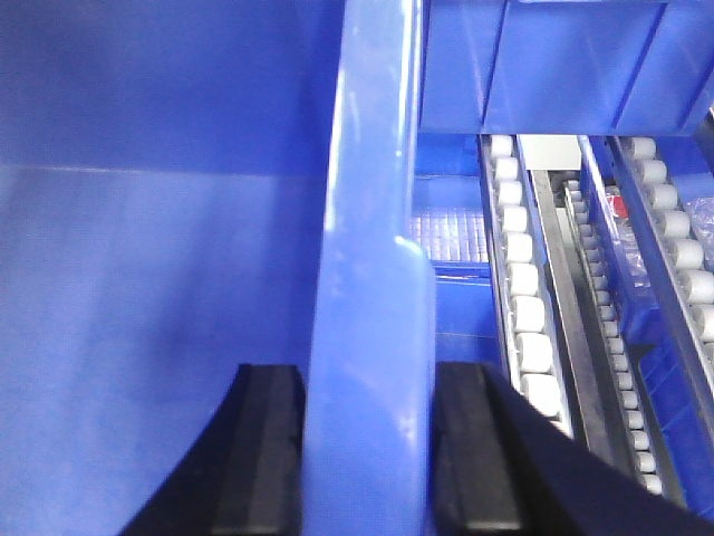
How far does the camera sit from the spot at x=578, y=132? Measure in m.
about 0.603 m
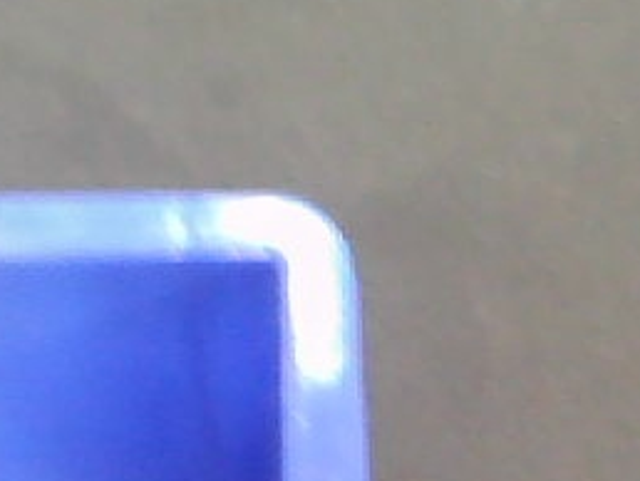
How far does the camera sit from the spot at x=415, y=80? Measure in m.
about 0.511 m
